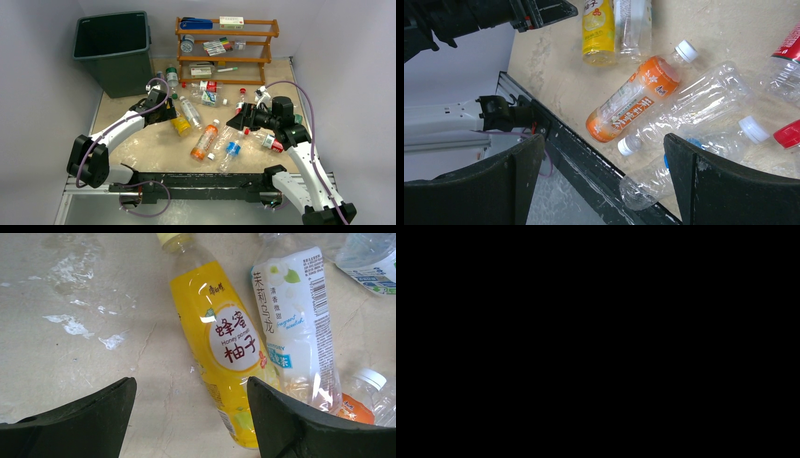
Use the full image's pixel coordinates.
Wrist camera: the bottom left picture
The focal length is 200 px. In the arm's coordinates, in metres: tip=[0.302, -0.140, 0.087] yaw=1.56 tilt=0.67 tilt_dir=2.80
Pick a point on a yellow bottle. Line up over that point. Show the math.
Yellow bottle: pixel (224, 345)
Spot straight below the gripper: (176, 355)
Gap right in the picture ≈ 0.030 m
Gap up in the picture ≈ 0.022 m
Picture right, in the arm's axes = (cos(yaw), sin(yaw)) = (cos(1.56), sin(1.56)) = (0.011, 1.000)
Picture up, in the arm's axes = (-sin(yaw), cos(yaw)) = (-1.000, 0.011)
Move = gap right × picture right + gap up × picture up = 0.030 × (0.011, 1.000) + 0.022 × (-1.000, 0.011) = (-0.022, 0.030) m
Goal = tip + move = (0.302, -0.140) + (-0.022, 0.030) = (0.280, -0.110) m
Distance to move = √((-0.022)² + 0.030²) = 0.037 m
Already lined up (within 0.02 m)? 0.037 ≥ 0.02, so no
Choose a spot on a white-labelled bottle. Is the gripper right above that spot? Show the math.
White-labelled bottle: pixel (299, 327)
Spot straight below the gripper: (176, 355)
Gap right in the picture ≈ 0.097 m
Gap up in the picture ≈ 0.036 m
Picture right, in the arm's axes = (cos(yaw), sin(yaw)) = (cos(1.56), sin(1.56)) = (0.011, 1.000)
Picture up, in the arm's axes = (-sin(yaw), cos(yaw)) = (-1.000, 0.011)
Move = gap right × picture right + gap up × picture up = 0.097 × (0.011, 1.000) + 0.036 × (-1.000, 0.011) = (-0.035, 0.097) m
Goal = tip + move = (0.302, -0.140) + (-0.035, 0.097) = (0.267, -0.043) m
Distance to move = √((-0.035)² + 0.097²) = 0.103 m
Lined up (within 0.02 m)? 0.103 ≥ 0.02, so no
